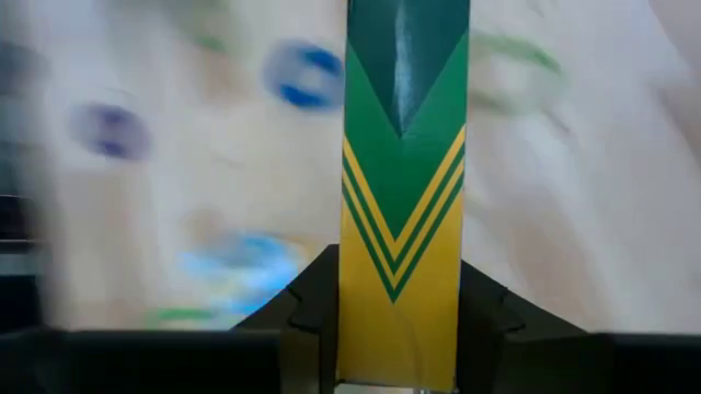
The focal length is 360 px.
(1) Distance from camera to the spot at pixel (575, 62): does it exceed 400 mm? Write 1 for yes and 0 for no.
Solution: 0
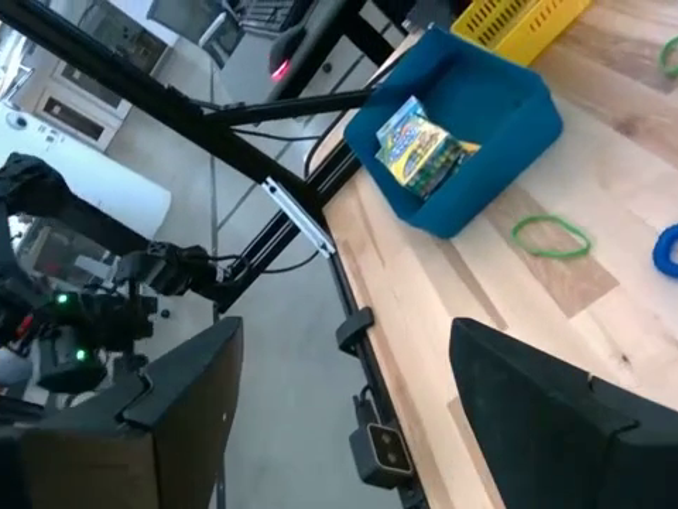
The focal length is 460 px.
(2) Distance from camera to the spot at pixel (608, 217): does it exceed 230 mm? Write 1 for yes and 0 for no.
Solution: 1
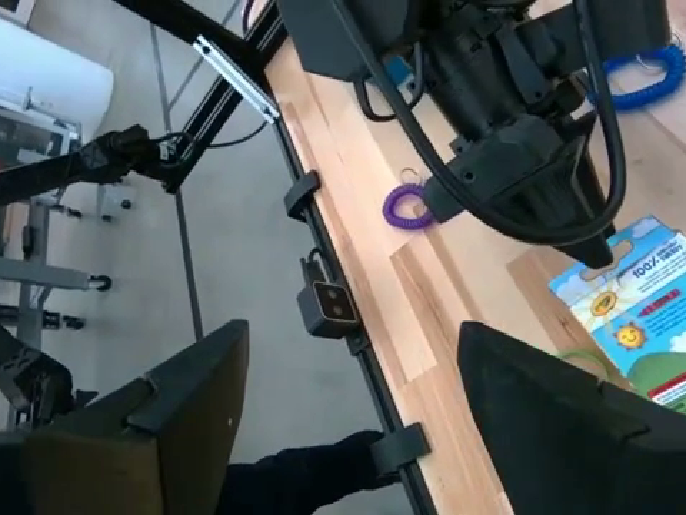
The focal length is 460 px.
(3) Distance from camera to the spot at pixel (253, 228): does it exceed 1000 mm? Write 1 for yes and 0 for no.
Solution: 1
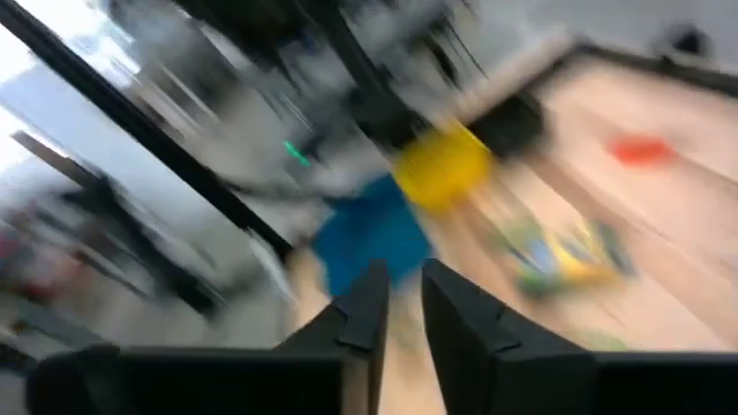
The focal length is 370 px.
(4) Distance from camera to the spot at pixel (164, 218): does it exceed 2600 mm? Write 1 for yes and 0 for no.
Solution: 1
